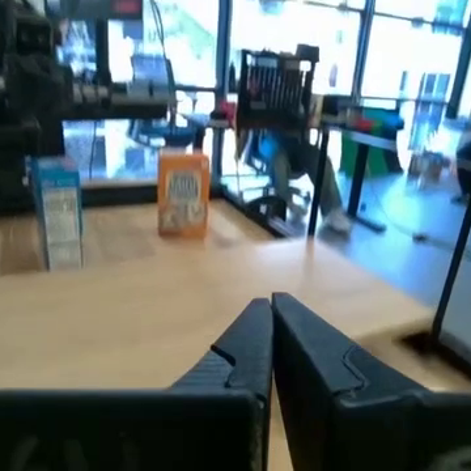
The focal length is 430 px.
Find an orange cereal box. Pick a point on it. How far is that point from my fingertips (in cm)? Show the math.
Where the fingertips would meet: at (273, 308), depth ≈ 10.9 cm
Orange cereal box: at (182, 168), depth ≈ 59.7 cm
Ahead = object depth − fingertip depth = 59.7 − 10.9 = 48.8 cm
Right of the fingertips ≈ -8.1 cm
Down from the fingertips ≈ -11.4 cm
Straight-line distance = √(ahead² + right² + down²) = √(48.8² + (-8.1)² + (-11.4)²) = 50.8 cm
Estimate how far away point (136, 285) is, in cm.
40.0
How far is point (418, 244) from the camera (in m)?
3.158
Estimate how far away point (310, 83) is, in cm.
254.9
